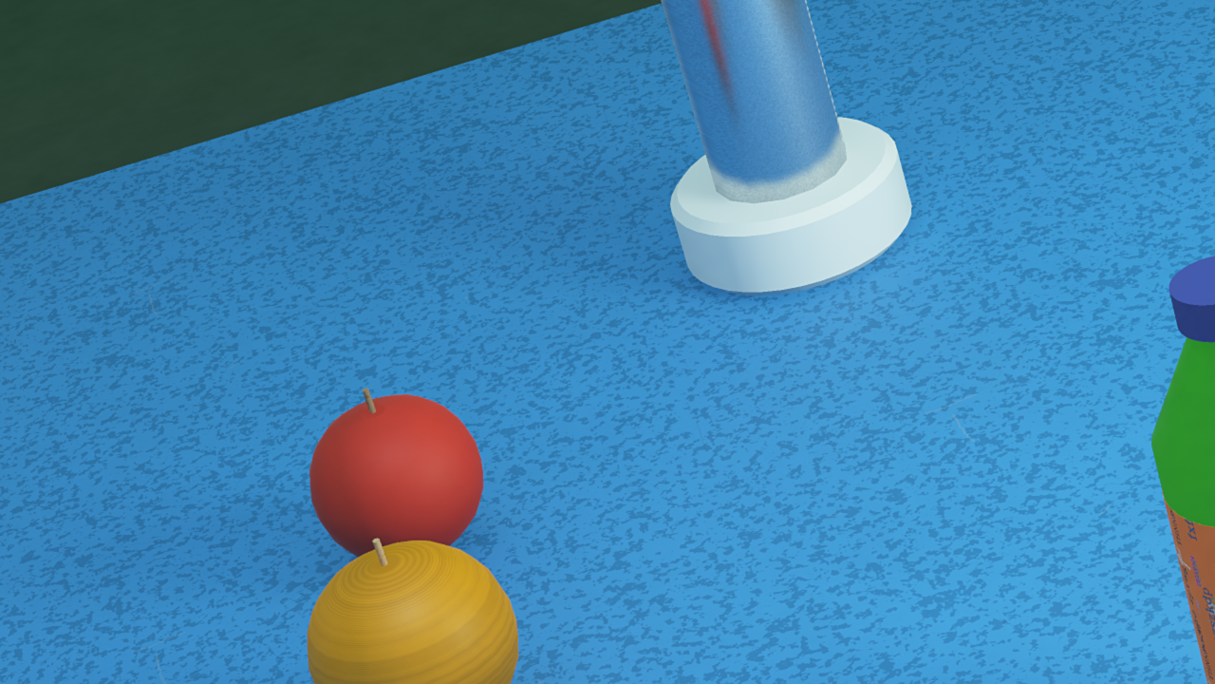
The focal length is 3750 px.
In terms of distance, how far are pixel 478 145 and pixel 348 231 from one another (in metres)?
0.084

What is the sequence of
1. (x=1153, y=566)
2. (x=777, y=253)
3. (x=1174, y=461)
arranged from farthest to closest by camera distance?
1. (x=777, y=253)
2. (x=1153, y=566)
3. (x=1174, y=461)

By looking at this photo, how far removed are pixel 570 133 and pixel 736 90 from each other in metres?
0.233

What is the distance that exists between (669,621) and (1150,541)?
178mm

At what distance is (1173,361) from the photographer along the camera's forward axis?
1439 mm

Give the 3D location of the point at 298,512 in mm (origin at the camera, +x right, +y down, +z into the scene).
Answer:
(-125, 69, 1522)

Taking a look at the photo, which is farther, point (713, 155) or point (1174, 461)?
point (713, 155)

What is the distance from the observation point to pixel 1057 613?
4.304 feet

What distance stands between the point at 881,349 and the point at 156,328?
0.373m

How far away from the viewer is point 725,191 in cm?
158.2

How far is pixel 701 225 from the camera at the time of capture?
1.573m

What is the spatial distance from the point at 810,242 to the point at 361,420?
0.224 meters

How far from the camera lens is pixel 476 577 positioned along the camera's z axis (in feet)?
4.351

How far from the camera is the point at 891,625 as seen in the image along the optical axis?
1333mm

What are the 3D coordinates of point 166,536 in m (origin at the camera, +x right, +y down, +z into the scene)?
(-0.180, 0.079, 1.535)

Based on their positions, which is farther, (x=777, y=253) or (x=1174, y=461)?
(x=777, y=253)

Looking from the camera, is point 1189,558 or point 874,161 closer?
point 1189,558

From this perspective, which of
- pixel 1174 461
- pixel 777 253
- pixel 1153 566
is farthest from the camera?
pixel 777 253

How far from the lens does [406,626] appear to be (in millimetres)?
1306

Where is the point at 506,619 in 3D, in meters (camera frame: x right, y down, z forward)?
(-0.036, 0.098, 1.328)

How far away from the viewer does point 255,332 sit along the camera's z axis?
5.498 ft

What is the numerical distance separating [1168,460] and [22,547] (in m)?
0.588

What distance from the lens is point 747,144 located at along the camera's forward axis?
1.559m
